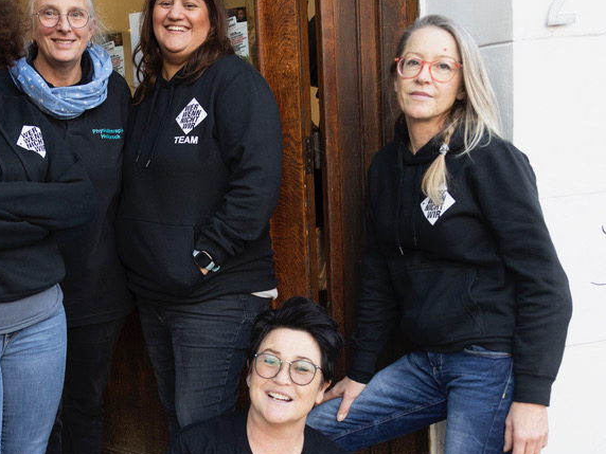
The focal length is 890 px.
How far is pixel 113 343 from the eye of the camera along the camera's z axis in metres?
2.72

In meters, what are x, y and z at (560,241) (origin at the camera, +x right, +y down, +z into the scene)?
(0.72, 0.05, 2.67)

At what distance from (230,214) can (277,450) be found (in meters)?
0.65

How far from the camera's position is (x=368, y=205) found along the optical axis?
8.62ft

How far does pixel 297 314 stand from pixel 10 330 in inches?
27.9

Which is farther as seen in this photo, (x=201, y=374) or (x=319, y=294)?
(x=319, y=294)

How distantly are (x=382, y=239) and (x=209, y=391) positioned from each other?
651 millimetres

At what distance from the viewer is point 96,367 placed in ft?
8.88

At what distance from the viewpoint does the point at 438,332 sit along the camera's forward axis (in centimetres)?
237

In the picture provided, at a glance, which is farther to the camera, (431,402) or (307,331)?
(431,402)

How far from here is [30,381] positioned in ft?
7.15

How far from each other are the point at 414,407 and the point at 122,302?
2.96 feet

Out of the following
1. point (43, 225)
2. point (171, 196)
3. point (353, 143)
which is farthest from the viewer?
point (353, 143)

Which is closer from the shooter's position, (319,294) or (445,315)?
(445,315)

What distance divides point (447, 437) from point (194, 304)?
0.76 m

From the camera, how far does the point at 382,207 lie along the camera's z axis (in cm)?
254

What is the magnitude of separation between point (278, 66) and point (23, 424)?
1.35m

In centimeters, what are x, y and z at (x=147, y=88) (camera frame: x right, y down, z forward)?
(-46, -41, 265)

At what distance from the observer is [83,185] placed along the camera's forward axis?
2.20 meters

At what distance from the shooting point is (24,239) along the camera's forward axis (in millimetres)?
2055

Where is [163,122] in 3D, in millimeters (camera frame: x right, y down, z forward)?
(-393, -296, 2505)

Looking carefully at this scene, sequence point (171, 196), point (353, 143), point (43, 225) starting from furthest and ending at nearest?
1. point (353, 143)
2. point (171, 196)
3. point (43, 225)

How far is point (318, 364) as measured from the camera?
2096mm
